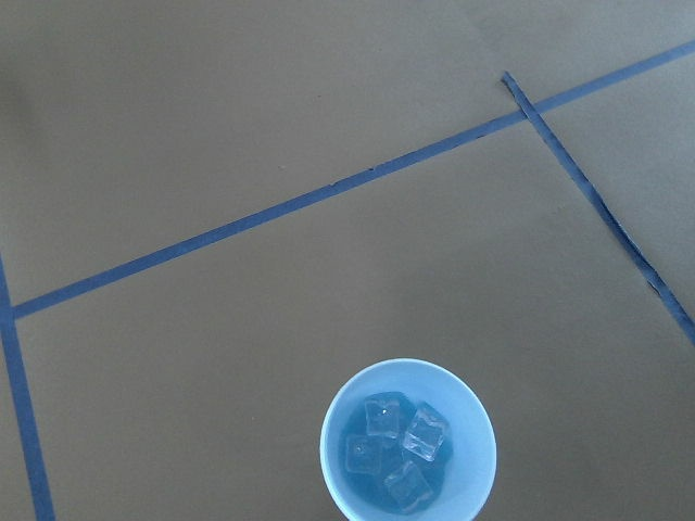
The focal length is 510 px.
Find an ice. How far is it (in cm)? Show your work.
Location: (426, 433)
Edges: (415, 453), (437, 413)
Size in the image = √((437 - 415)² + (453 - 413)²) = 46 px
Real size ≈ 2.4 cm
Depth = focal length × real size / size in the image = 510 × 2.4 / 46 = 26.6 cm
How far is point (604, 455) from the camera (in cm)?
29.3
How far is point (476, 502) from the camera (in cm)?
22.0
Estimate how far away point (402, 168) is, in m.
0.373
